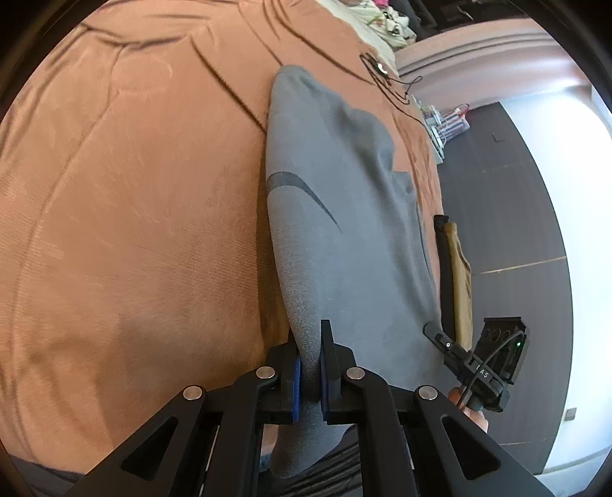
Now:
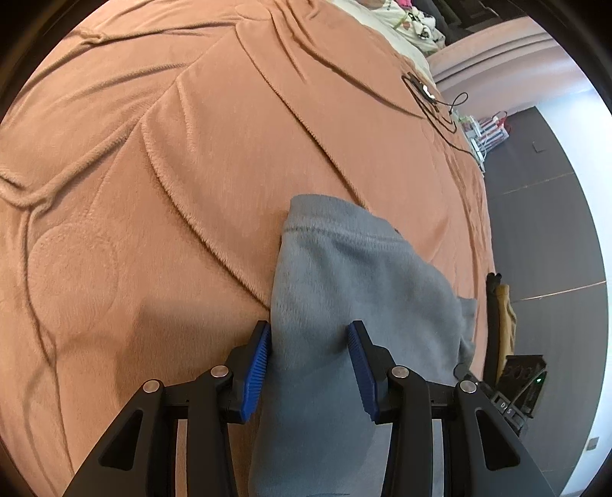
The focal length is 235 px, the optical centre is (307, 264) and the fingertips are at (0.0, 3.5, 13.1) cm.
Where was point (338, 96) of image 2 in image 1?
[302, 54]
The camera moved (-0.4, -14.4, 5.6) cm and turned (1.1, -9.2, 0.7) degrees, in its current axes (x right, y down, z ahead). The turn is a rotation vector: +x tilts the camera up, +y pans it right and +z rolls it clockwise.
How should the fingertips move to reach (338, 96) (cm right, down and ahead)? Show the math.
Match in image 1: (302, 54)
Lens distortion: too large to triangulate
Depth ~ 21.3 cm
Right of the camera ~ 3.5 cm
Down from the camera ~ -19.0 cm
Offset = (right, down, depth) - fingertips = (3.5, -19.0, 21.3) - (0.0, 3.5, 13.1) = (3.5, -22.5, 8.2) cm
If I closed now, would that point be between the fingertips? no
